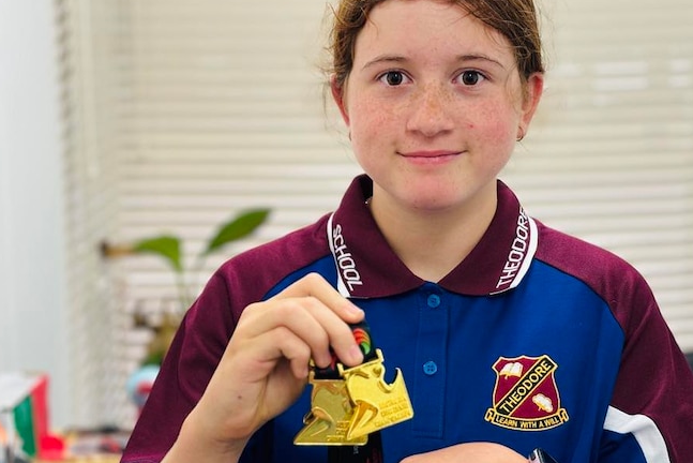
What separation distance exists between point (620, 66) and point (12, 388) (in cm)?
195

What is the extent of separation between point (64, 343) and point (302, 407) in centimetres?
207

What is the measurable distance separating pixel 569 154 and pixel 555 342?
226cm

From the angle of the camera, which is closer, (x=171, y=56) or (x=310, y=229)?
(x=310, y=229)

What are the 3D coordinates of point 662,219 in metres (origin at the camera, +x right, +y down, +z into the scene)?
(0.96, -0.04, 3.19)

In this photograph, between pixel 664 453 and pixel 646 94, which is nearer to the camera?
pixel 664 453

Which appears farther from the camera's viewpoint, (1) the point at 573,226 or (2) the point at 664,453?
(1) the point at 573,226

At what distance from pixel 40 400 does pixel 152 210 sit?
1.09 meters

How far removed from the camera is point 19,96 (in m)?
2.58

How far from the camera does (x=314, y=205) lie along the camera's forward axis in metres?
3.17

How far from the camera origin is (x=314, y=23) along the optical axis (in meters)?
3.08

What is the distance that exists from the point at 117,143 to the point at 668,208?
1.65 meters

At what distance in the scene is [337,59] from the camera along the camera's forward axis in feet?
3.38

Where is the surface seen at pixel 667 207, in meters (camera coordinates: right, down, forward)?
(0.97, -0.07, 3.19)

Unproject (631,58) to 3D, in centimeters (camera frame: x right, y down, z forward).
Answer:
(84, -51, 311)

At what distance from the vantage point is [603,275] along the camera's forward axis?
1.01 meters

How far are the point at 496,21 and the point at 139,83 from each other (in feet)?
7.47

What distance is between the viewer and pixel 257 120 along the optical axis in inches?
124

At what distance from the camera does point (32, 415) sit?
2.08m

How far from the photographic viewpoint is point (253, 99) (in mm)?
3134

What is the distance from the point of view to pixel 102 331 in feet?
10.3
